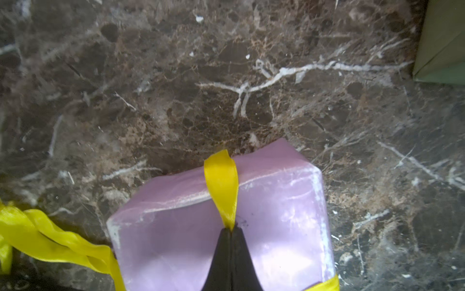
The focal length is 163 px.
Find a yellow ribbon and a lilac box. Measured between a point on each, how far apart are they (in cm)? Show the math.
Yellow ribbon: pixel (221, 181), depth ≈ 9.3 cm
Lilac box: pixel (277, 226), depth ≈ 9.4 cm
Difference in the image plane ≈ 4.0 cm
Depth difference = 9.4 - 9.3 = 0.1 cm
Straight-line distance = √(difference in the image plane² + depth difference²) = √(4.0² + 0.1²) = 4.0 cm
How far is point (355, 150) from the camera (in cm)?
17.2
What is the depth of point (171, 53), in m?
0.158
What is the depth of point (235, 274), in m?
0.064
